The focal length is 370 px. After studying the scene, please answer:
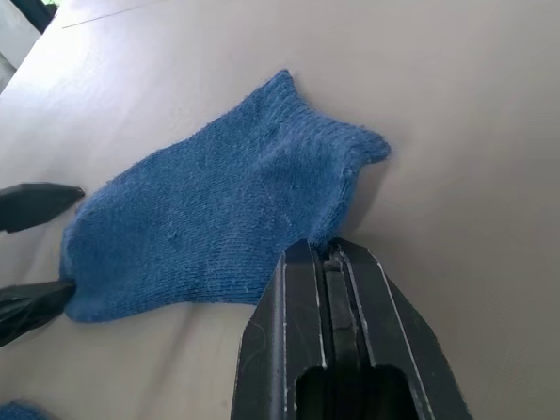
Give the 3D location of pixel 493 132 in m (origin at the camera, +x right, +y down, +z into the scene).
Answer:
(0.061, -0.022, 0.105)

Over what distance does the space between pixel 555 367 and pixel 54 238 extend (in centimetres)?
24.1

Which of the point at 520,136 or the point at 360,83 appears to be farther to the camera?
the point at 360,83

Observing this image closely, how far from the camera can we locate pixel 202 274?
0.394 feet

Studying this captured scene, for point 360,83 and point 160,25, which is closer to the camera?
point 360,83

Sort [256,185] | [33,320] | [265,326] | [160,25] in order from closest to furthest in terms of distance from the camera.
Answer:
[265,326], [256,185], [33,320], [160,25]

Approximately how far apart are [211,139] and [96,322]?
100mm

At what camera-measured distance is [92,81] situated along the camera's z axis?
1.049 feet

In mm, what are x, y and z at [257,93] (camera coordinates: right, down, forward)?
(-9, -44, 142)

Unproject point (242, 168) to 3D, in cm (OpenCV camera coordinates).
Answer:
(-1.3, -1.5, 13.3)

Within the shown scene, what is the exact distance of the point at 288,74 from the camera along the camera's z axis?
0.156 meters

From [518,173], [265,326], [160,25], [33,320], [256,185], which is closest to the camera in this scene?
[265,326]

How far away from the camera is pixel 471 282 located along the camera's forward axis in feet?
0.296

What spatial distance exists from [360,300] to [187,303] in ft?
0.267

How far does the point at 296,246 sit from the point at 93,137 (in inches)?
9.06

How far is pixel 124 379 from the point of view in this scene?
0.470 ft

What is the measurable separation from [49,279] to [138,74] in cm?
15.1

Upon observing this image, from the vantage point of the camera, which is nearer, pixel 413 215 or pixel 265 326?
pixel 265 326

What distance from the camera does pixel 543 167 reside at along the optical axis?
0.094 meters

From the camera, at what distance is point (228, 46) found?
0.689 feet

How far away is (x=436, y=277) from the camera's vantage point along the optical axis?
94mm

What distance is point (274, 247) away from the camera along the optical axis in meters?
0.109
